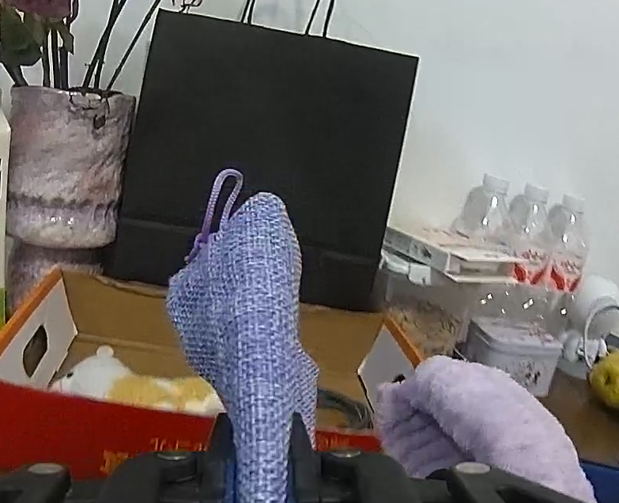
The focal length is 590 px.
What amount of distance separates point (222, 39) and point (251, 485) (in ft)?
1.595

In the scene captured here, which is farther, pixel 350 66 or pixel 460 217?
pixel 460 217

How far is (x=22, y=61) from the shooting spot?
0.474m

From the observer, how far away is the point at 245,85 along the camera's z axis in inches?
20.93

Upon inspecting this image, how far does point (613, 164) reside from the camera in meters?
0.737

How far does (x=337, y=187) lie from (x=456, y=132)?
0.216 metres

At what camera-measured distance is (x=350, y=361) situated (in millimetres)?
593

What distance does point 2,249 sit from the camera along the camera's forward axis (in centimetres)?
49.5

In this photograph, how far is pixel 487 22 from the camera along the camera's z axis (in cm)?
66.0

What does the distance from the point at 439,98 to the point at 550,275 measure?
25.9 cm

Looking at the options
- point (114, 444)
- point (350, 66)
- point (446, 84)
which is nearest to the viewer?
point (114, 444)

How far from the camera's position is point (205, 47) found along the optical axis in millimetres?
520

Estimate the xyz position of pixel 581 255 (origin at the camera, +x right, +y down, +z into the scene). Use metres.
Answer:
(0.358, 0.002, 0.719)

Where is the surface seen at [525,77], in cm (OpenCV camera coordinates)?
(27.3, -21.9, 68.6)

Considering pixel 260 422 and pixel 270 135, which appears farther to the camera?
pixel 270 135

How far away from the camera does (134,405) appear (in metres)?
0.328

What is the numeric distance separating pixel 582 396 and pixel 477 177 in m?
0.301

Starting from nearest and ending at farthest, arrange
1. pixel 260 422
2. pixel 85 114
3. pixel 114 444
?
pixel 260 422 → pixel 114 444 → pixel 85 114

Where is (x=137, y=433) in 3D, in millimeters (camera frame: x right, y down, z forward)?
(-103, 109, 334)

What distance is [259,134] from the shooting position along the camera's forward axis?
542mm

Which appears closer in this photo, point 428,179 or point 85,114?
point 85,114

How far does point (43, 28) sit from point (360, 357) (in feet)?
1.431

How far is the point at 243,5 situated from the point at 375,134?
0.214 m
